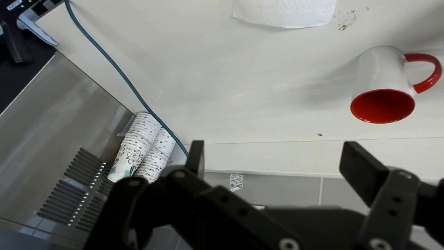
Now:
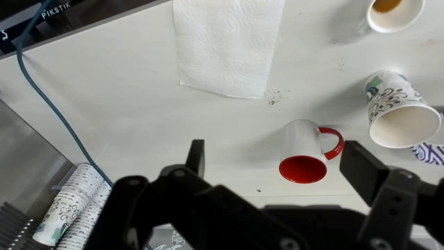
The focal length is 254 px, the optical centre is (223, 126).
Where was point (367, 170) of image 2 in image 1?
on the gripper
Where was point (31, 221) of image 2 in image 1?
[104, 164]
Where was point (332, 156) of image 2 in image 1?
[423, 89]
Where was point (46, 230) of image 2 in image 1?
[117, 172]
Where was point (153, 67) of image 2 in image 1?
out of view
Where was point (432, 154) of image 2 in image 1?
out of view
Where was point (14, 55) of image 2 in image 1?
[63, 4]
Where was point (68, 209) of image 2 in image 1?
[133, 154]
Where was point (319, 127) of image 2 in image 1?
[406, 55]
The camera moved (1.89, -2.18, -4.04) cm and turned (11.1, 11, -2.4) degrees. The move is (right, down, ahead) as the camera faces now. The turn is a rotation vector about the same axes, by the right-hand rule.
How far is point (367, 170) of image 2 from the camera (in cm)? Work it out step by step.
In image 1: it moves with the camera, so can't triangulate
Depth by eye ≈ 13.0 cm
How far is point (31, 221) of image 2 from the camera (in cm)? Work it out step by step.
In image 1: (104, 164)
Lens distortion: small
Without the rotation = (104, 164) rotated by (-11.1, -11, 2.4) degrees = (26, 218)
Parallax in x = 26 - 31 = -5 px, too small to triangulate
Depth by eye ≈ 71.5 cm
